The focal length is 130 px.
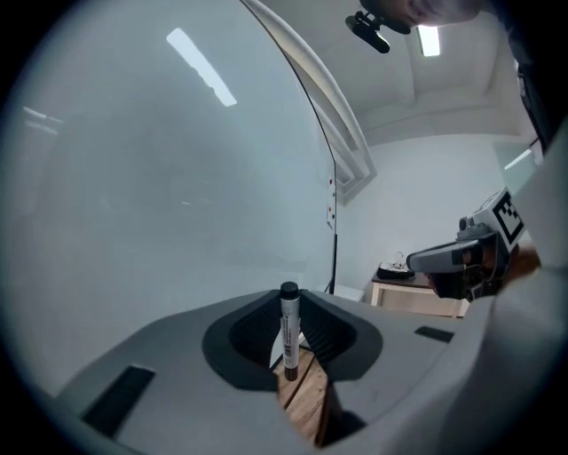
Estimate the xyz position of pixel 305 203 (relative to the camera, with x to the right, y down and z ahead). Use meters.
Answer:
(0.057, -0.066, 0.391)

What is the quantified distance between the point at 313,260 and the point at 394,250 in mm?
1727

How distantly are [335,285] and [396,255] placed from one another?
0.872 metres

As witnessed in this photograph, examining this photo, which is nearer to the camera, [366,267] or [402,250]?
[402,250]

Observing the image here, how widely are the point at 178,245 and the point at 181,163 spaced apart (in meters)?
0.076

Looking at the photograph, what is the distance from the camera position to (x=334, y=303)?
0.074m

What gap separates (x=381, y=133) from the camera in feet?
5.381

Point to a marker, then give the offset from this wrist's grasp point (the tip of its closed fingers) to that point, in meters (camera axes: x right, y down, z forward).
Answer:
(287, 327), offset (-0.007, 0.035, -0.009)

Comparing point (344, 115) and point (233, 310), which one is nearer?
point (233, 310)

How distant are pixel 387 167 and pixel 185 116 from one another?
91.63 inches

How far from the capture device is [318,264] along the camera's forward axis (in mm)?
538

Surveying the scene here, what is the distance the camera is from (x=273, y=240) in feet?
0.792

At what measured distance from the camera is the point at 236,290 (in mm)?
161

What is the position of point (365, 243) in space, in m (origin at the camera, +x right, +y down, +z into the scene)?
(1.154, 0.248, 1.797)

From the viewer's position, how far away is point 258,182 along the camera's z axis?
201 mm

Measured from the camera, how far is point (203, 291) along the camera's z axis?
0.120m

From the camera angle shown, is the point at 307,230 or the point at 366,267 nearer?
the point at 307,230

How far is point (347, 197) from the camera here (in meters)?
2.017
